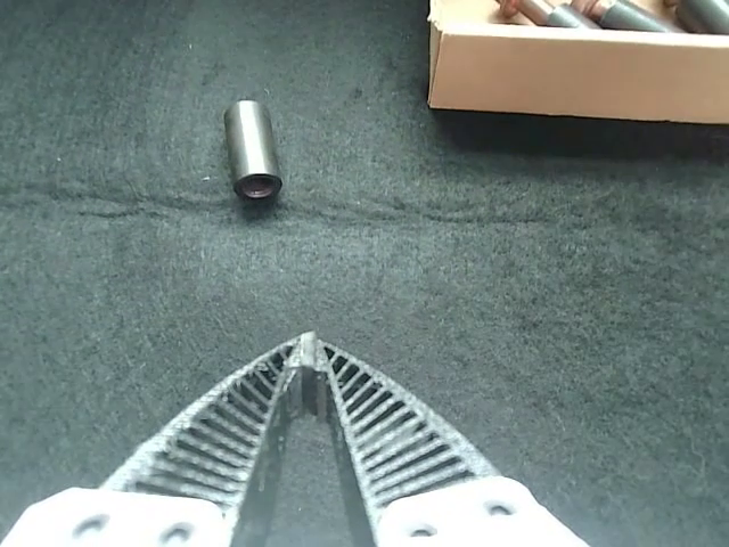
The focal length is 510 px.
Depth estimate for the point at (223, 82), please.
209 mm.
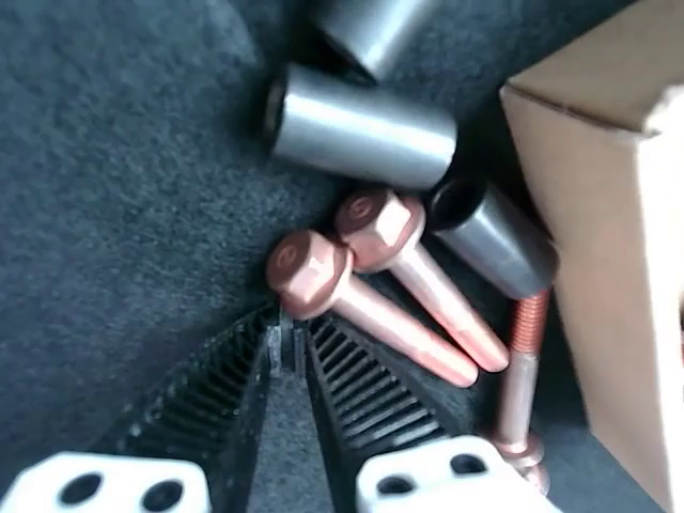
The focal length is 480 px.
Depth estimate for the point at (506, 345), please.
140 mm.
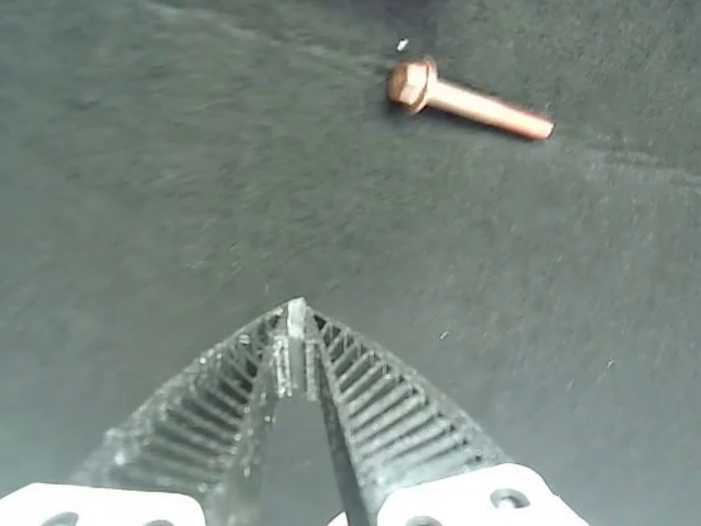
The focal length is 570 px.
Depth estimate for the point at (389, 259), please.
239 mm.
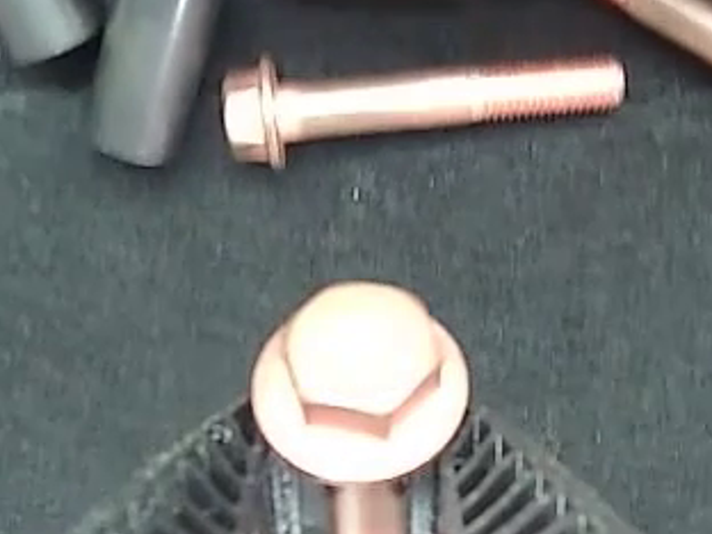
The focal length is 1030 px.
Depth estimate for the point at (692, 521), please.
232 mm.
